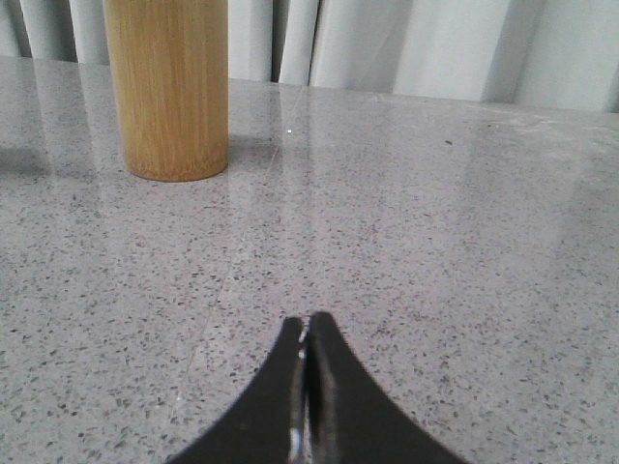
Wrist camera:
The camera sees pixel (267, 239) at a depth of 0.291 m.
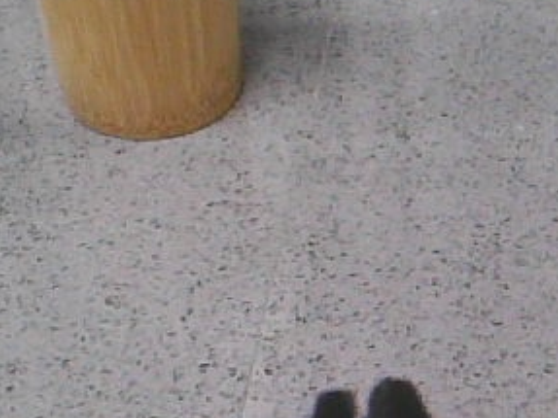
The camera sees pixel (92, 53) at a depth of 0.365 m.
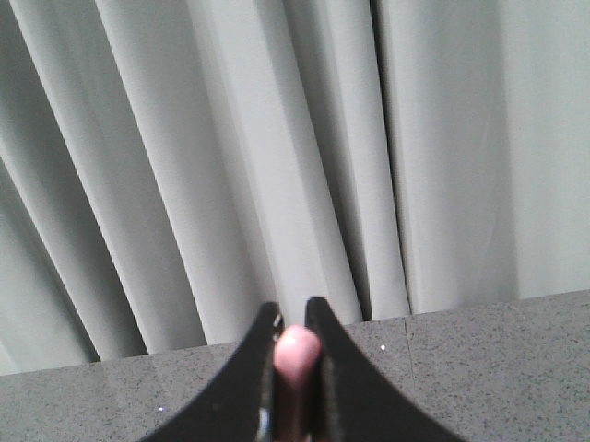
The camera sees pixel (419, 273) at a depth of 0.479 m.
